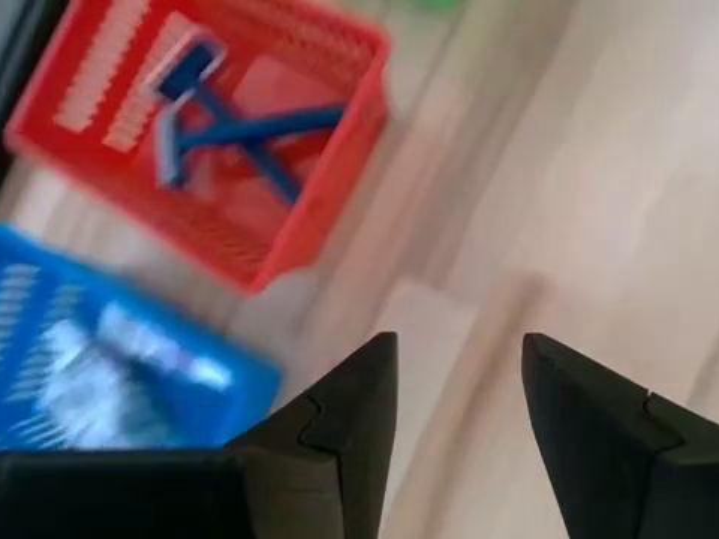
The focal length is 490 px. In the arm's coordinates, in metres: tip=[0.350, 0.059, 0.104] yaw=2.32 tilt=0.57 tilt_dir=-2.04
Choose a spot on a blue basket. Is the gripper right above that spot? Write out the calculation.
Blue basket: pixel (27, 286)
Spot straight below the gripper: (497, 360)
Gap right in the image ≈ -0.227 m
Gap up in the image ≈ 0.036 m
Image right, in the arm's axes = (cos(yaw), sin(yaw)) = (cos(2.32), sin(2.32)) = (-0.681, 0.732)
Image up, in the arm's axes = (-sin(yaw), cos(yaw)) = (-0.732, -0.681)
Move = gap right * image right + gap up * image up = -0.227 * (-0.681, 0.732) + 0.036 * (-0.732, -0.681) = (0.128, -0.191) m
New position = tip + move = (0.350, 0.059) + (0.128, -0.191) = (0.478, -0.132) m
Length of the move = sqrt(0.128^2 + (-0.191)^2) = 0.230 m
Lined up (within 0.02 m)? 0.230 >= 0.02, so no
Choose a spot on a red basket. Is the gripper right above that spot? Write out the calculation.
Red basket: pixel (306, 57)
Spot straight below the gripper: (497, 360)
Gap right in the image ≈ -0.084 m
Gap up in the image ≈ 0.142 m
Image right, in the arm's axes = (cos(yaw), sin(yaw)) = (cos(2.32), sin(2.32)) = (-0.681, 0.732)
Image up, in the arm's axes = (-sin(yaw), cos(yaw)) = (-0.732, -0.681)
Move = gap right * image right + gap up * image up = -0.084 * (-0.681, 0.732) + 0.142 * (-0.732, -0.681) = (-0.047, -0.158) m
New position = tip + move = (0.350, 0.059) + (-0.047, -0.158) = (0.303, -0.099) m
Length of the move = sqrt((-0.047)^2 + (-0.158)^2) = 0.165 m
Lined up (within 0.02 m)? 0.165 >= 0.02, so no
